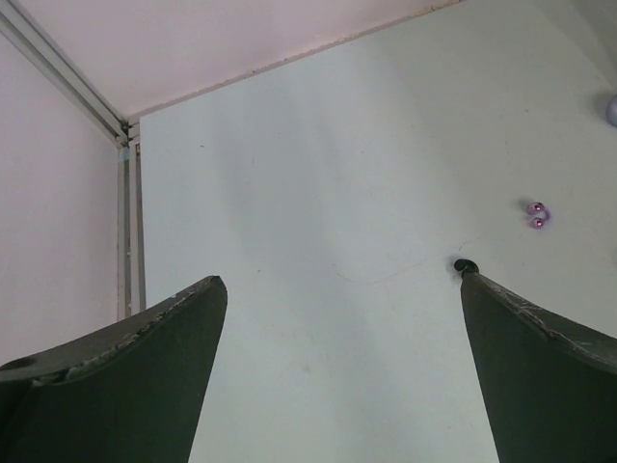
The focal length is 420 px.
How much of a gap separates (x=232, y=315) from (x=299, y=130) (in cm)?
27.0

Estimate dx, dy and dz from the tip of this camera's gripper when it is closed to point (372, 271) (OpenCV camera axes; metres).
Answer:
(0.060, 0.025, 0.307)

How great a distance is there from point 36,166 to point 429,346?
1.632 feet

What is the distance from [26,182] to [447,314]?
48.8 cm

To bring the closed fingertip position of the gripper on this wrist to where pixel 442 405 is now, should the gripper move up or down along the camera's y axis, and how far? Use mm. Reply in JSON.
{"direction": "down", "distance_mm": 142}

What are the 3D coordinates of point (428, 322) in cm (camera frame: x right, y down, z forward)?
(12.3, 9.3, 41.2)

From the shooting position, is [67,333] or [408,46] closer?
[67,333]

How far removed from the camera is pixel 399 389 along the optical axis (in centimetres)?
39.0

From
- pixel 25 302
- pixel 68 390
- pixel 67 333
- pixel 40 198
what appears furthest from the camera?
pixel 40 198

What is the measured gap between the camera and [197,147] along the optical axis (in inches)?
24.50

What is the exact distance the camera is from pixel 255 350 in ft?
1.469

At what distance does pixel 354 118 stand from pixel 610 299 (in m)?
0.375

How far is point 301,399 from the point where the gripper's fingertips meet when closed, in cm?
30.1

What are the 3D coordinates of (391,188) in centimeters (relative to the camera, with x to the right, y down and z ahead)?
(10.3, -5.2, 50.1)

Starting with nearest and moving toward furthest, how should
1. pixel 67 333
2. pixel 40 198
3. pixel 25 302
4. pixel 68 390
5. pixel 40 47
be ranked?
pixel 68 390 → pixel 25 302 → pixel 67 333 → pixel 40 198 → pixel 40 47

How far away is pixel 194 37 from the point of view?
630 mm

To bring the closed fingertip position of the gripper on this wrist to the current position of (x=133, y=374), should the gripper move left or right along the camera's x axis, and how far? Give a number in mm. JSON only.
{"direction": "left", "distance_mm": 49}

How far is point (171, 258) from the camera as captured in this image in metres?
0.538

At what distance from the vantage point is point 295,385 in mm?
419

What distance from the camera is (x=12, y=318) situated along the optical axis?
1.374 feet

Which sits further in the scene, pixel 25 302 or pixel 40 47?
pixel 40 47

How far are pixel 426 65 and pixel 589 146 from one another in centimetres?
24.7

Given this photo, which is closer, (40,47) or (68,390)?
(68,390)

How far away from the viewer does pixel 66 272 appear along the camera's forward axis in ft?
1.671

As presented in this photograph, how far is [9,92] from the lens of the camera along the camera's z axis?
20.54 inches

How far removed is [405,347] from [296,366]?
113 mm

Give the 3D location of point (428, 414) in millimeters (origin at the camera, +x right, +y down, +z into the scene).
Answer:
(111, 169, 373)
